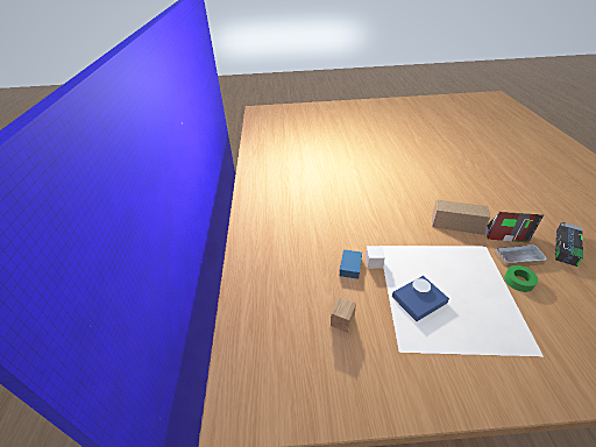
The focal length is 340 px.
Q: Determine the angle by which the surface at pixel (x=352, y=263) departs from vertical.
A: 90 deg
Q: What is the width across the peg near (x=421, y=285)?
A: 4 cm
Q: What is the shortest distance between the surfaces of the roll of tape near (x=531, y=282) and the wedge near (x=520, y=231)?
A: 10 cm
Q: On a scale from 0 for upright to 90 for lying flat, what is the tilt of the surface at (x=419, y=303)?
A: 90 deg
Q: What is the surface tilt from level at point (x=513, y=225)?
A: 90 deg
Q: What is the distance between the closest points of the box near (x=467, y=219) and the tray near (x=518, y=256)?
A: 6 cm
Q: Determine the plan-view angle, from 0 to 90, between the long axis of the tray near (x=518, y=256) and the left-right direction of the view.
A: 4 deg
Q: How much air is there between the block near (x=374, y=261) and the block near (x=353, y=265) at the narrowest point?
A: 1 cm
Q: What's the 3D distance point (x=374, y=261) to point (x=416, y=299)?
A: 12 cm
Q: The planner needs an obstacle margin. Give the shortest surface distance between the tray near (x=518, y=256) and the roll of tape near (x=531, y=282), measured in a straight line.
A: 1 cm
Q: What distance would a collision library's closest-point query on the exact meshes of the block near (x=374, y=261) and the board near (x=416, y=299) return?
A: 7 cm
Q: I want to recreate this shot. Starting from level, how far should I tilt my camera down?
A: 40 deg
